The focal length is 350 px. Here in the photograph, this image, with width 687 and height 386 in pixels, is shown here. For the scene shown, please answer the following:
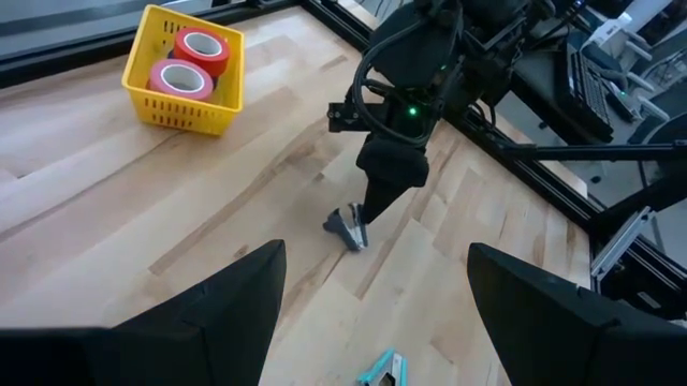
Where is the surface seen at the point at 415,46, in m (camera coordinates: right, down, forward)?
(0.054, -0.115, 0.266)

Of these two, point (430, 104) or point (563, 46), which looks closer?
point (430, 104)

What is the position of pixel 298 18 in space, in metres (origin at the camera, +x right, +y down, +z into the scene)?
(-0.089, -0.335, 0.652)

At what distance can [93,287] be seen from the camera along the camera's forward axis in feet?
0.90

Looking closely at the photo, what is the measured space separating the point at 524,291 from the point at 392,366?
0.944ft

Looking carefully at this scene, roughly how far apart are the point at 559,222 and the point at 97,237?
71.0 cm

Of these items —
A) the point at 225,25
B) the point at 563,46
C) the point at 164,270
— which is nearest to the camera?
the point at 164,270

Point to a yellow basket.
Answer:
(145, 90)

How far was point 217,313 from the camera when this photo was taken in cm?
6.4

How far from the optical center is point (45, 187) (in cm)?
29.9

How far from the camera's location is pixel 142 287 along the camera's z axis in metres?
0.29

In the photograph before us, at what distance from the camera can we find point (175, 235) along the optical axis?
0.32 m

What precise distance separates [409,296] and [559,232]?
39.5 cm

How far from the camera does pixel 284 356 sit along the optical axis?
30.5cm

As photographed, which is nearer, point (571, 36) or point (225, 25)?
point (225, 25)

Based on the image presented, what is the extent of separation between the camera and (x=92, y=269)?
28.0 centimetres

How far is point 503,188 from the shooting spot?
628 millimetres

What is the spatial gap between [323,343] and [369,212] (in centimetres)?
14.5
